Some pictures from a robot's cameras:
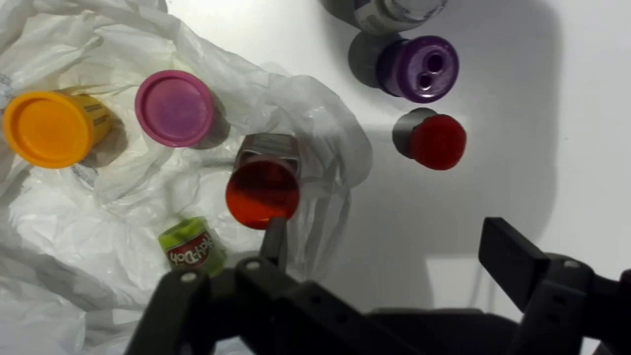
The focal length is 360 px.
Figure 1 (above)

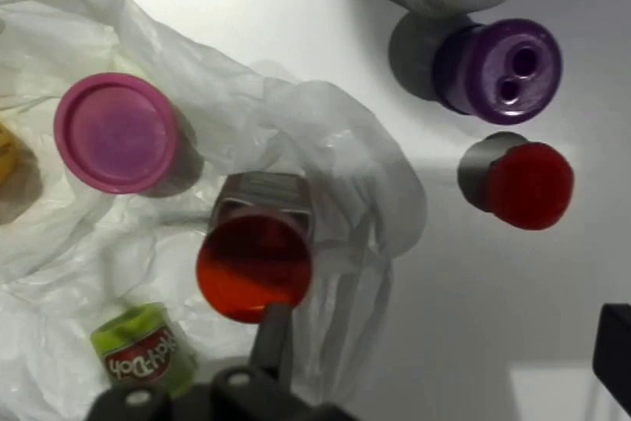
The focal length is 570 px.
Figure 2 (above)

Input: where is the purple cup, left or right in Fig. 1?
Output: right
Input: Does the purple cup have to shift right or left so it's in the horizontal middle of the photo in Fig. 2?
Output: left
